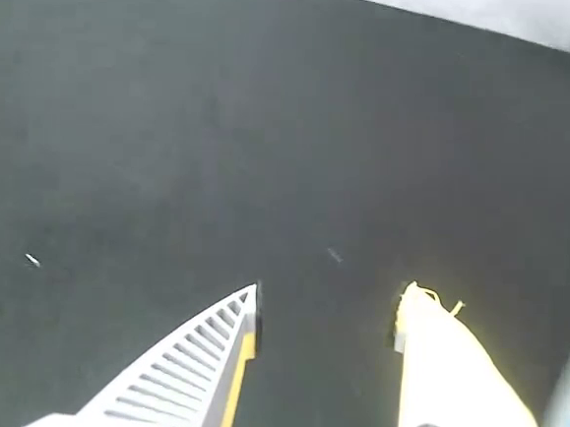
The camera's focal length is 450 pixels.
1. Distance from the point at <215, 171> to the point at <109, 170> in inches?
2.9
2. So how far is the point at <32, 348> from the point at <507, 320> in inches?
12.8
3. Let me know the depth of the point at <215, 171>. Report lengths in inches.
12.8
